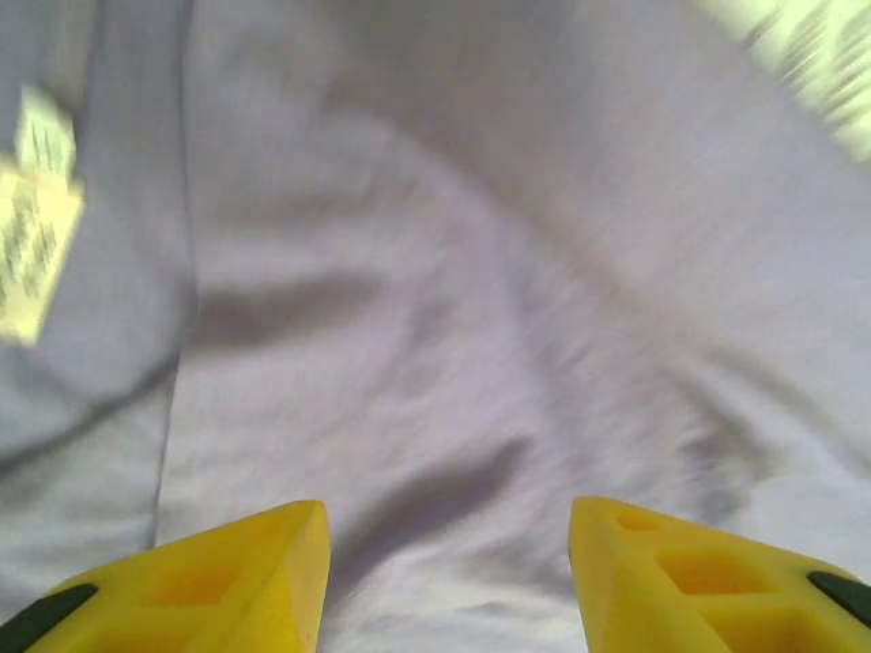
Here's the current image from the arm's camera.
Which gripper-frame move puts the fingers right at the white label? 0.098 meters to the left / 0.038 meters up / 0.052 meters forward
